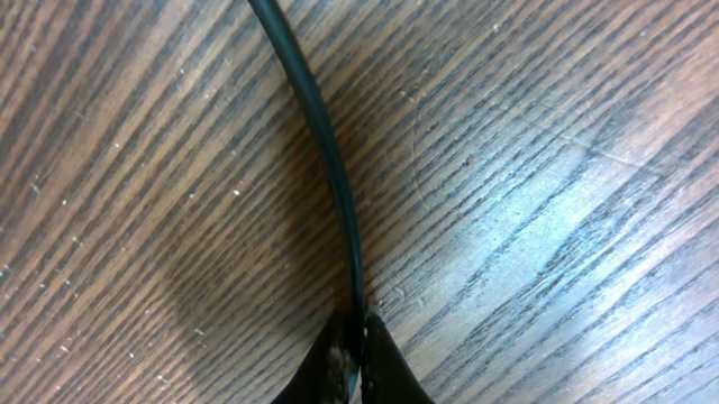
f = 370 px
[request] What is the distance between the camera and the spot at [127, 239]? Report lengths in centimeters. Answer in JSON.
[reply] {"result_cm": 8.6}
[request] Checking: how far is the spot at [127, 239] from the spot at [98, 152]? Report lengths in centimeters. Answer in JSON.
[reply] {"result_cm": 2.1}
[request] I'd like the distance from the camera to the spot at [201, 25]. Report lengths in centimeters. Answer in JSON.
[reply] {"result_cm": 6.9}
[request] Estimate depth: the spot at [98, 152]. Report lengths in centimeters. Answer in JSON.
[reply] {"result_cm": 7.8}
[request] For this image, determine the depth of the spot at [207, 313]. Report lengths in centimeters. Answer in JSON.
[reply] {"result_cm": 9.4}
[request] Judge whether the spot at [655, 330] lies more than 5 centimetres away from the camera. Answer in JSON.
[reply] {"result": true}
[request] In the actual world, the spot at [670, 331] is how far from the spot at [655, 330]? Report lengths in centimeters. Answer in JSON.
[reply] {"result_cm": 0.4}
